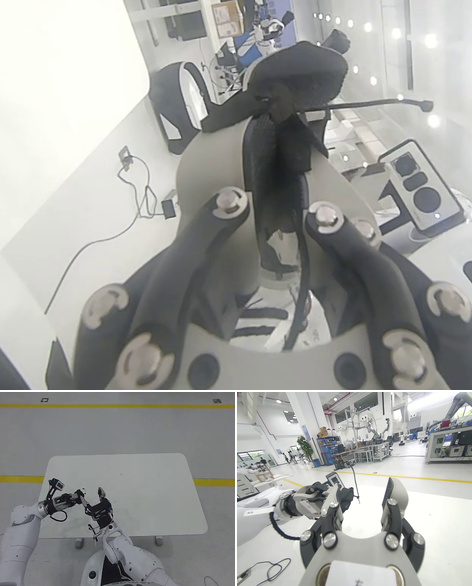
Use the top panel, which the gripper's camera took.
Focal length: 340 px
From this vantage point, how far off is point (118,106) in centimetres?
Answer:
61.1 centimeters
whats closer to the camera point (253,183) or point (49,138)
Answer:
point (253,183)
Which is nearer to the camera, would you say: point (203,368) or point (22,153)?
Answer:
point (203,368)
camera to point (430,350) distance pls
Give it in centimetres.
Answer:
7.0 centimeters
Let me check the distance from point (430,350) to point (49,138). Give it in centimetres.
Answer:
45.3 centimeters
